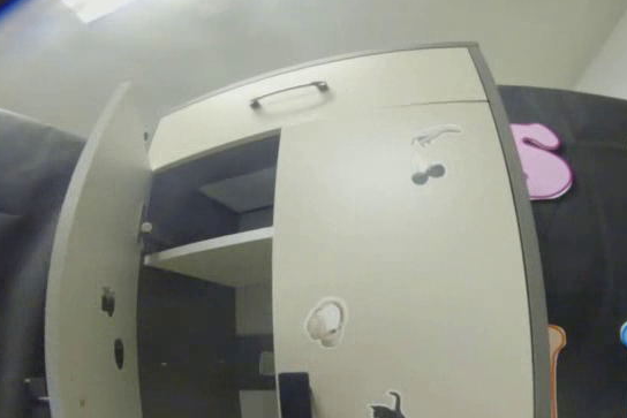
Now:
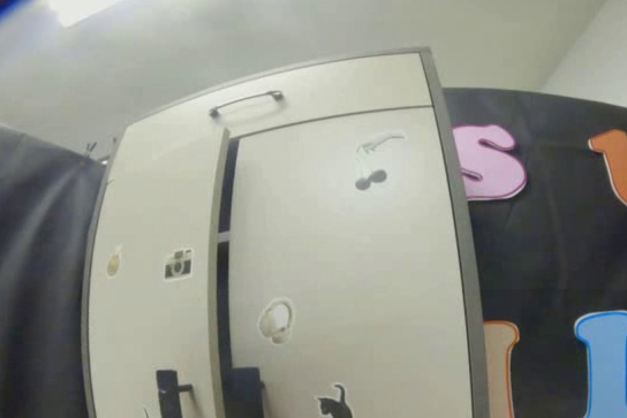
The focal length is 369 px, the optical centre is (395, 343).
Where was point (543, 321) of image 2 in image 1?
[590, 326]
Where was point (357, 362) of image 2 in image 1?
[413, 367]
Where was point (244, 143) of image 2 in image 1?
[288, 135]
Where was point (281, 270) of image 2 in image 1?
[332, 267]
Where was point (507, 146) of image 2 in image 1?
[552, 146]
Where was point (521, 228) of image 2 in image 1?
[567, 230]
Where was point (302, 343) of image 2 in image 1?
[354, 346]
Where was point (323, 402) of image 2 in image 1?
[376, 410]
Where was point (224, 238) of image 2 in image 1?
[267, 235]
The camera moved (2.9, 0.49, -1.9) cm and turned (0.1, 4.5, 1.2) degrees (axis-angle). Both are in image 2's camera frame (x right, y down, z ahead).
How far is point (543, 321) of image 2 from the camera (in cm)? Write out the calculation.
In image 1: (590, 326)
Lens distortion: too large to triangulate
Depth ≈ 71.5 cm
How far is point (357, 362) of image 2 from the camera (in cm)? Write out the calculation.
In image 1: (413, 367)
Lens distortion: small
With the camera's turn undone = (413, 367) rotated by (-0.1, -4.5, -1.2) degrees = (385, 368)
Parallax in x = 385 - 357 = 28 px
Pixels from centre = 385 - 395 = -10 px
Depth = (focal length · move right - pixels from centre · move ahead) / parallax = (369 · 2.9 - (-10) · (-1.9)) / 28 = (1070.1 - 19) / 28 = 1051.1 / 28 = 37.5 cm
